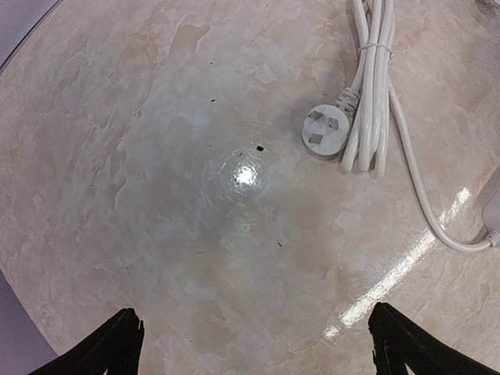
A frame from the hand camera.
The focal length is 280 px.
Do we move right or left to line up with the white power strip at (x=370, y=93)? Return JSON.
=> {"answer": "right"}
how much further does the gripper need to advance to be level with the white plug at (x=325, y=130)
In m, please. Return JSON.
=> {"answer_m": 0.116}
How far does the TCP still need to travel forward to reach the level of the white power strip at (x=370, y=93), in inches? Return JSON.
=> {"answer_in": 4.5}
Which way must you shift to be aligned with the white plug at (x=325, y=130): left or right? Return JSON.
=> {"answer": "right"}
